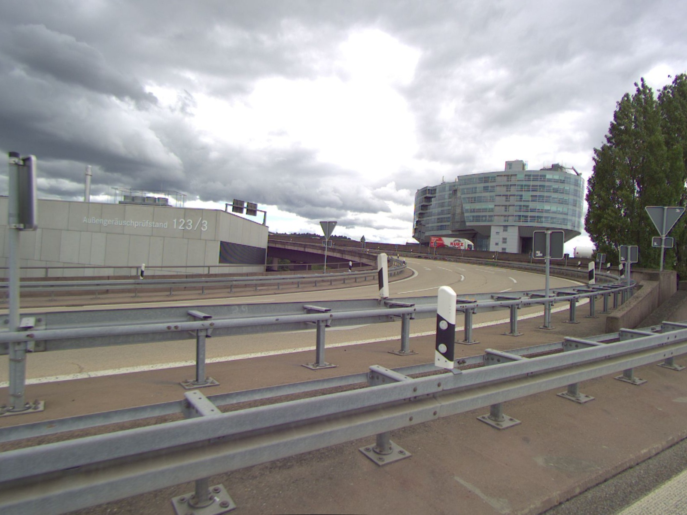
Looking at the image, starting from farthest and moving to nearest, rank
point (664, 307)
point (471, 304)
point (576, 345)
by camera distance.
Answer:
point (664, 307), point (471, 304), point (576, 345)

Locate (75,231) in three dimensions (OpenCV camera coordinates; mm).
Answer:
(-37290, -3523, 56884)

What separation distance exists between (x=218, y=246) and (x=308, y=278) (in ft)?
116

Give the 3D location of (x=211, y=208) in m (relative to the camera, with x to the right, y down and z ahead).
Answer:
(-17.54, -6.22, 54.97)

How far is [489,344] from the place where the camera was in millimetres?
5707

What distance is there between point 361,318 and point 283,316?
1.54m

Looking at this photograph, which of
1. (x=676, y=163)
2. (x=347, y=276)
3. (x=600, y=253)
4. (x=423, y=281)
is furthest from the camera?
(x=676, y=163)

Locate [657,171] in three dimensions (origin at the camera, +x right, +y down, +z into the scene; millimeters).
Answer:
(22262, -5897, 31395)

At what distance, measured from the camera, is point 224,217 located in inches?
2241

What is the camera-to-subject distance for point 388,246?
251 feet

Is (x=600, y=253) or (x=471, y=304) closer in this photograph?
(x=471, y=304)

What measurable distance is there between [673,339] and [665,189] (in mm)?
32875

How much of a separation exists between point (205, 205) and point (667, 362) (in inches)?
2152

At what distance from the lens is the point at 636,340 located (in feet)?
15.2

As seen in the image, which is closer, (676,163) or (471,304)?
(471,304)

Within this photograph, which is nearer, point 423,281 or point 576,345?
point 576,345

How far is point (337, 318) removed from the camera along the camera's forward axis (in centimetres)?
522

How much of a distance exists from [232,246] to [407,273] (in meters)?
35.4

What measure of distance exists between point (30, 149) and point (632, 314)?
31.0ft

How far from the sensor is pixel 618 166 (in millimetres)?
32182

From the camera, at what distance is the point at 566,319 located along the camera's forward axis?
885 centimetres

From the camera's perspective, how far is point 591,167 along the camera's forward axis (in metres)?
33.5

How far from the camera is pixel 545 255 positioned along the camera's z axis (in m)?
8.06
